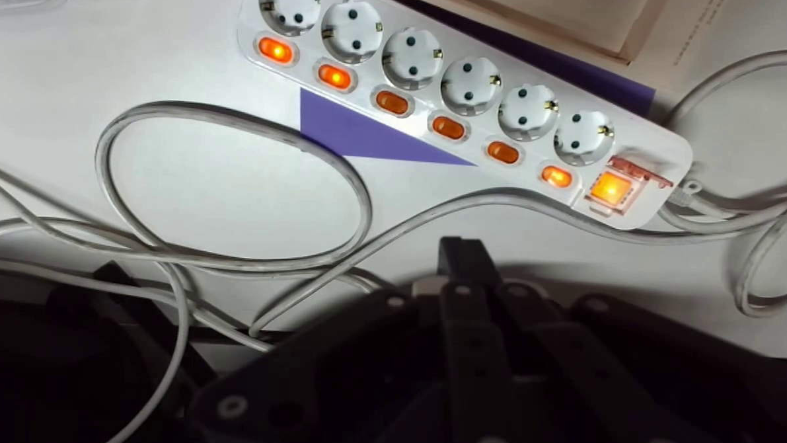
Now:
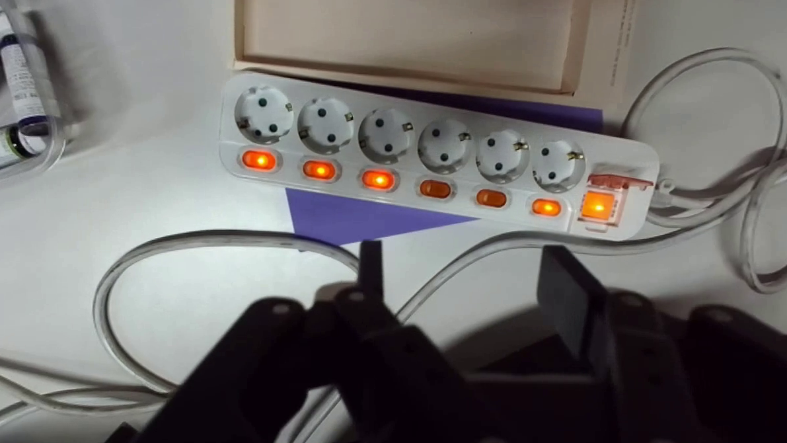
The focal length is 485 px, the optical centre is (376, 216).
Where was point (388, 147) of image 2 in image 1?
[413, 70]
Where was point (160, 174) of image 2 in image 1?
[177, 35]
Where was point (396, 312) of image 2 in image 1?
[380, 234]
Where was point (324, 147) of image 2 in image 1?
[345, 54]
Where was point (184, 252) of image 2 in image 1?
[188, 121]
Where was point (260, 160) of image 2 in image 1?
[277, 50]
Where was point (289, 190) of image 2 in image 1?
[302, 90]
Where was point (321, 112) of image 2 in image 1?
[352, 14]
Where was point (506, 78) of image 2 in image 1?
[563, 25]
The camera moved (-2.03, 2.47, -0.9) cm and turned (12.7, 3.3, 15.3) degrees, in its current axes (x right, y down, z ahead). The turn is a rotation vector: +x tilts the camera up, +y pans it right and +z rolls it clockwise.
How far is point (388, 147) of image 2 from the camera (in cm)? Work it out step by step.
In image 1: (413, 70)
Lens distortion: small
Without the rotation = (413, 70) rotated by (-12.7, -3.3, -15.3) degrees = (360, 180)
Parallax in y = 180 - 147 = 33 px
Pixels from centre = 180 - 216 = -36 px
Depth = (focal length * move down - pixels from centre * move ahead) / parallax = (485 * 2.47 - (-36) * (-0.9)) / 33 = (1197.95 - 32.4) / 33 = 1165.55 / 33 = 35.3 cm
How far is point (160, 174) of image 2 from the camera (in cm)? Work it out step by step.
In image 1: (177, 35)
Lens distortion: small
Without the rotation = (177, 35) rotated by (-12.7, -3.3, -15.3) degrees = (127, 206)
Parallax in x = 127 - 160 = -33 px
Pixels from centre = 127 - 376 = -249 px
Depth = (focal length * move right - pixels from centre * move ahead) / parallax = (485 * (-2.03) - (-249) * (-0.9)) / (-33) = (-984.55 - 224.1) / (-33) = -1208.65 / (-33) = 36.6 cm
